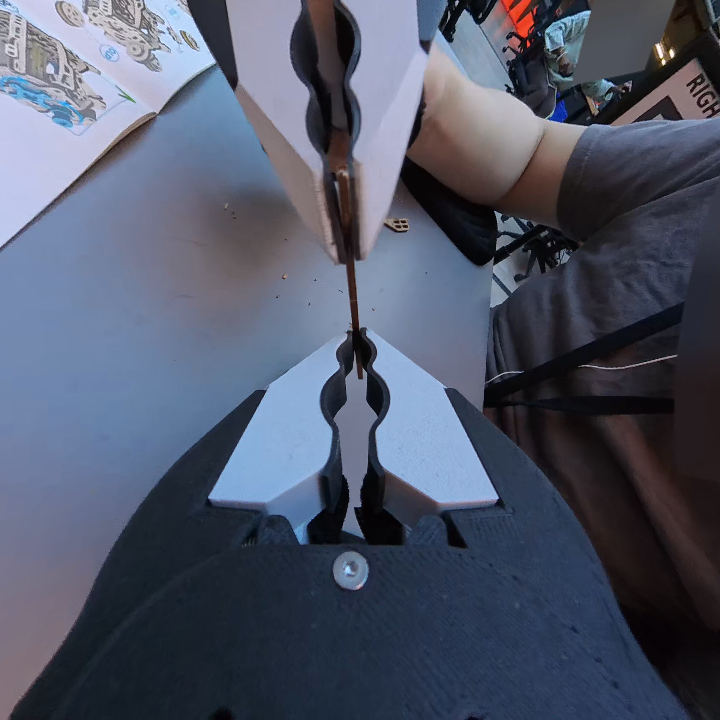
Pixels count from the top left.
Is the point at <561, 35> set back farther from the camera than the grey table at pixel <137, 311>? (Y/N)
Y
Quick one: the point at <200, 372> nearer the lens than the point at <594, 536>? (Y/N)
Y
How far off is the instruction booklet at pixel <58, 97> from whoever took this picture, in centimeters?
14.0 cm
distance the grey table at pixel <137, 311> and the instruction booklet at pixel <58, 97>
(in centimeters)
10.5 cm
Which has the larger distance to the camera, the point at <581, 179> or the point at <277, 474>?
the point at <581, 179>
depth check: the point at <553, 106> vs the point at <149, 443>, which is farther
the point at <553, 106>
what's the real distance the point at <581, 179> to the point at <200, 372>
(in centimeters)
40.7 cm
